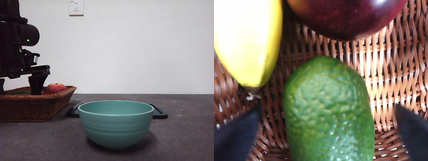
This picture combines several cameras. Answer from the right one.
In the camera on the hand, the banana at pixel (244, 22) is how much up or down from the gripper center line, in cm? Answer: Up: 5.7 centimetres.
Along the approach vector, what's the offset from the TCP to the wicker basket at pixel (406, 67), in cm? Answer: About 3.7 centimetres.
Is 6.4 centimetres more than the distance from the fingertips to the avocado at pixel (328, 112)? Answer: Yes.
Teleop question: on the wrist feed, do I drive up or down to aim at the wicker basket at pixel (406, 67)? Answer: Up.
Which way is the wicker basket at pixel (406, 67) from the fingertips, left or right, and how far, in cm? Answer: Right: 6.4 centimetres.
